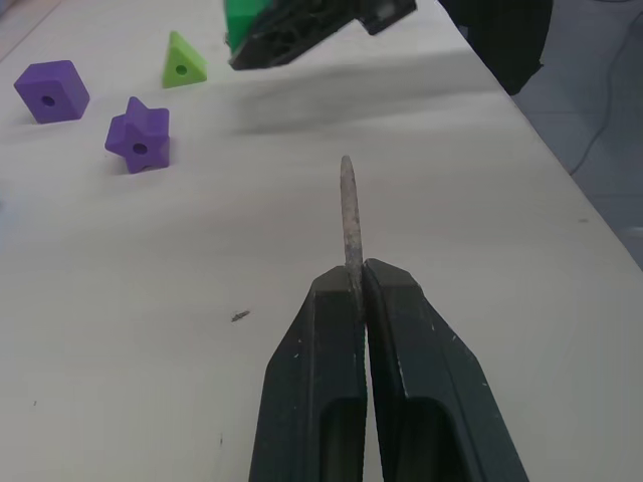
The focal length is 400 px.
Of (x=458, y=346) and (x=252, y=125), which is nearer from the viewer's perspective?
(x=458, y=346)

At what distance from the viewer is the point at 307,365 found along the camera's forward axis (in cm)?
6.5

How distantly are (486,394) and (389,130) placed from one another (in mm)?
197

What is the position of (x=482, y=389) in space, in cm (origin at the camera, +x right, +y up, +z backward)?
(2.5, -2.4, -6.2)

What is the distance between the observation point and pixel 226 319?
157mm

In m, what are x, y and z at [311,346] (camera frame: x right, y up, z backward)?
(-0.002, -0.018, -0.068)

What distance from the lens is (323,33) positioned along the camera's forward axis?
203 mm

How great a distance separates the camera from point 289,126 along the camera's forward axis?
246 millimetres

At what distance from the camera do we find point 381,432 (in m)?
0.072

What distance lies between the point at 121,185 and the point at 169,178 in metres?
0.027

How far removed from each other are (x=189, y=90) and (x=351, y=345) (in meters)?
0.270

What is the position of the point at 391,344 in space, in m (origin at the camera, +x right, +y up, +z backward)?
(0.012, -0.018, -0.067)

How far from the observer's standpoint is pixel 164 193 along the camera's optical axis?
0.691 feet

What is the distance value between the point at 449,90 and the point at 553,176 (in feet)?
0.321

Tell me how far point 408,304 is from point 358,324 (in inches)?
0.42

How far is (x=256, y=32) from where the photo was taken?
198 millimetres

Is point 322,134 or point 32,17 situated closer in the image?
point 322,134

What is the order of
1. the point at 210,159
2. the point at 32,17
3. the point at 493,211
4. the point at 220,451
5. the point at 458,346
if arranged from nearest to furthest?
the point at 458,346
the point at 220,451
the point at 493,211
the point at 210,159
the point at 32,17

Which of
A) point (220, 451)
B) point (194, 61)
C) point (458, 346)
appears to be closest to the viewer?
point (458, 346)

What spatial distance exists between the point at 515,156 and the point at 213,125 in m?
0.181

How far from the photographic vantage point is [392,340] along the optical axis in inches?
2.67

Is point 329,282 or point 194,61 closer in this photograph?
point 329,282

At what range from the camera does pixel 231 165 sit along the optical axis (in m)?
0.223
